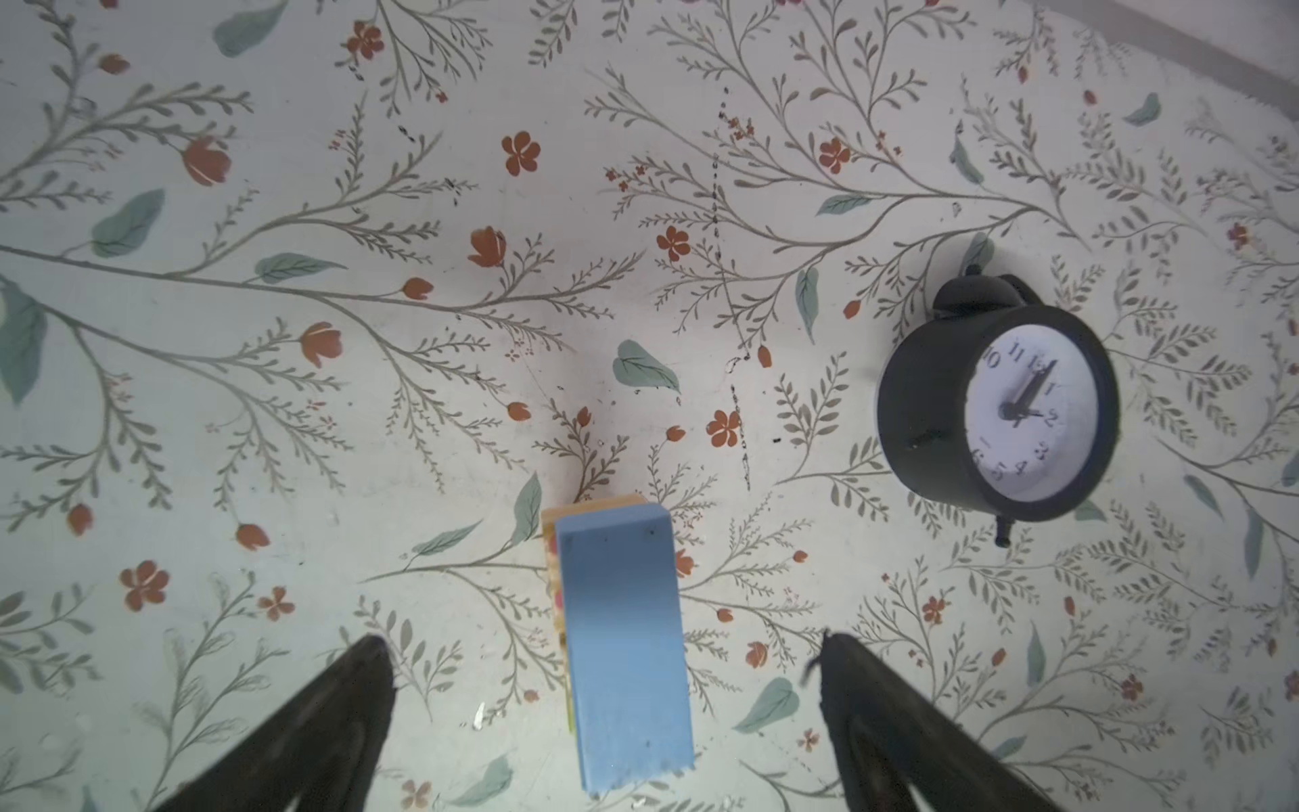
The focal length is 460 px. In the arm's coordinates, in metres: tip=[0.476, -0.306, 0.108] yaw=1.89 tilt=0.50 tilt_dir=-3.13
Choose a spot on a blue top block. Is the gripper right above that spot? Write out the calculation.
Blue top block: pixel (623, 633)
Spot straight below the gripper: (599, 633)
Gap right in the picture ≈ 0.005 m
Gap up in the picture ≈ -0.001 m
Picture right, in the arm's axes = (cos(yaw), sin(yaw)) = (cos(1.89), sin(1.89)) = (-0.314, 0.949)
Picture up, in the arm's axes = (-sin(yaw), cos(yaw)) = (-0.949, -0.314)
Move = gap right · picture right + gap up · picture up = 0.005 · (-0.314, 0.949) + (-0.001) · (-0.949, -0.314) = (-0.001, 0.005) m
Target = tip + move = (0.476, -0.306) + (-0.001, 0.005) = (0.475, -0.301) m
Distance to move = √((-0.001)² + 0.005²) = 0.005 m
Lined up (within 0.02 m)? 0.005 < 0.02, so yes
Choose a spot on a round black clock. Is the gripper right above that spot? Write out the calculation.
Round black clock: pixel (998, 415)
Spot straight below the gripper: (599, 633)
Gap right in the picture ≈ 0.188 m
Gap up in the picture ≈ 0.045 m
Picture right, in the arm's axes = (cos(yaw), sin(yaw)) = (cos(1.89), sin(1.89)) = (-0.314, 0.949)
Picture up, in the arm's axes = (-sin(yaw), cos(yaw)) = (-0.949, -0.314)
Move = gap right · picture right + gap up · picture up = 0.188 · (-0.314, 0.949) + 0.045 · (-0.949, -0.314) = (-0.102, 0.164) m
Target = tip + move = (0.476, -0.306) + (-0.102, 0.164) = (0.374, -0.142) m
Distance to move = √((-0.102)² + 0.164²) = 0.193 m
Lined up (within 0.02 m)? 0.193 ≥ 0.02, so no
